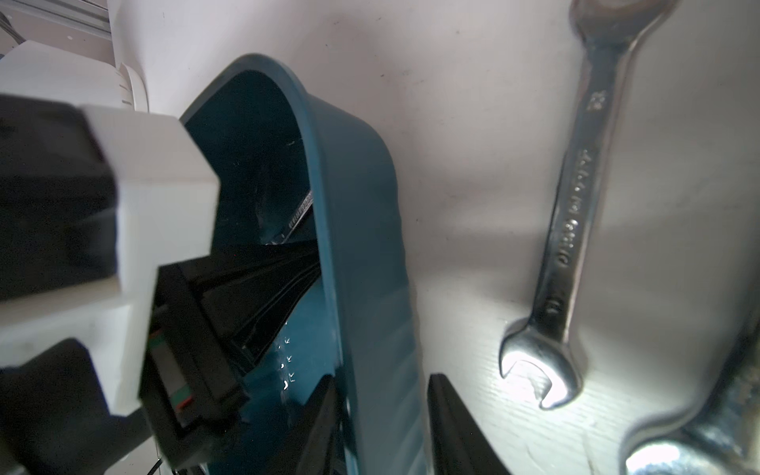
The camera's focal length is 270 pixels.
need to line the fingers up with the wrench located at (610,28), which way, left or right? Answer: Right.
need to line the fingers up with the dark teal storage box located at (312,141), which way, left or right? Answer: Left.
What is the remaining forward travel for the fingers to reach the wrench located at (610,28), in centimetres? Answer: Roughly 4.3 cm.
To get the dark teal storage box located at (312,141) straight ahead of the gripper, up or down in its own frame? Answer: Up.
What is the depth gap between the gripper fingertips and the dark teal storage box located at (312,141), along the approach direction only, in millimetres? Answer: Roughly 28 mm.
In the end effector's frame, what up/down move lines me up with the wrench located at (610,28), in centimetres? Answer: Up 10.5 cm.
